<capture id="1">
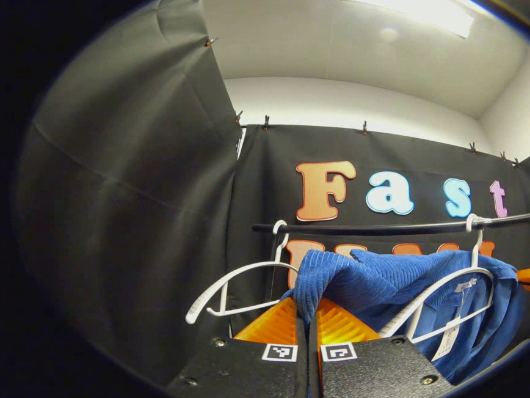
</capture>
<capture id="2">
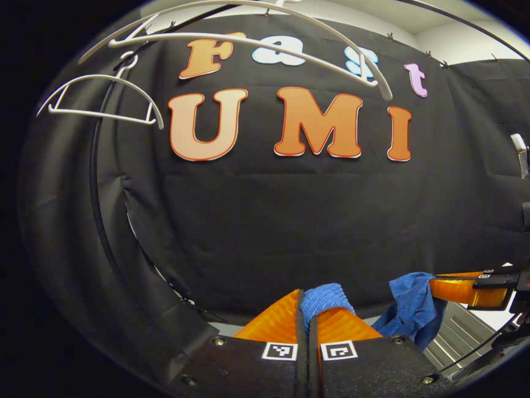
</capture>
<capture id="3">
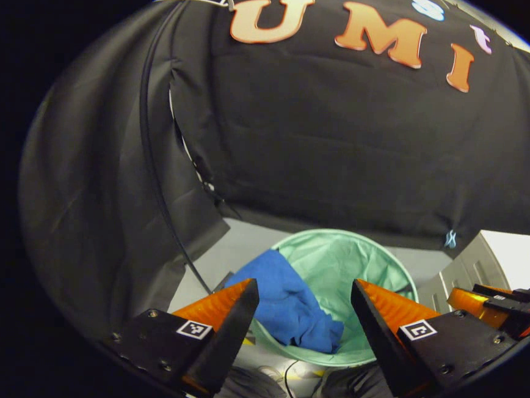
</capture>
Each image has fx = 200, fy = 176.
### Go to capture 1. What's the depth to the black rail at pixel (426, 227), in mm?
198 millimetres

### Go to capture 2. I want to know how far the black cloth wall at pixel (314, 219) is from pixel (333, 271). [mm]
317 millimetres

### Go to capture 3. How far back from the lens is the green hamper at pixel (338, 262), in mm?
528 millimetres

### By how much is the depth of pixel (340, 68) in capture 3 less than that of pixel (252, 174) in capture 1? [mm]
399 millimetres

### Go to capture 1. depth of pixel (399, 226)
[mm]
224 millimetres

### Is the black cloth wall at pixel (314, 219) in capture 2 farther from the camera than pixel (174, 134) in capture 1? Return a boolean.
True

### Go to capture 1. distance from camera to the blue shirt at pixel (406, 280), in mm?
110 millimetres

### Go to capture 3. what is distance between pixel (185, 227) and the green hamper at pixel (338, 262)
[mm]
710 millimetres

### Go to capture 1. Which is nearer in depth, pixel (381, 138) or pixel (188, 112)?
Pixel (188, 112)

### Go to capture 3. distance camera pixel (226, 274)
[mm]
827 millimetres

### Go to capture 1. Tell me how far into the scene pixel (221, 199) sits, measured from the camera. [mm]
804 millimetres

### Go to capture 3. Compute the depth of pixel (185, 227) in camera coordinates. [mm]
890 millimetres

